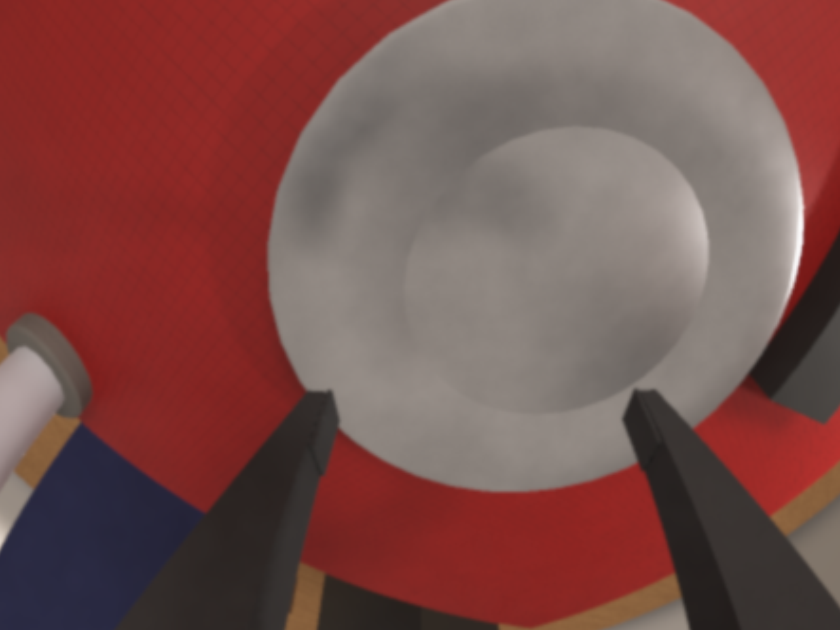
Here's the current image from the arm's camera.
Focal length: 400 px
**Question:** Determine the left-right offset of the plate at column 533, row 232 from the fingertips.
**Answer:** 24 mm right, approximately.

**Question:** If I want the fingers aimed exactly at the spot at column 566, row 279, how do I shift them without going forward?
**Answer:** Move 41 mm right and 2 mm up.

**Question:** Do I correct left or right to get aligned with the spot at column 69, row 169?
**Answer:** Left, I think.

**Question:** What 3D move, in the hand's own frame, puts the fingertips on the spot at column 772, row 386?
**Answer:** Move the gripper 198 mm right, 64 mm down and 60 mm forward.

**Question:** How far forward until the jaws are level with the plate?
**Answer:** About 76 mm, forward only.

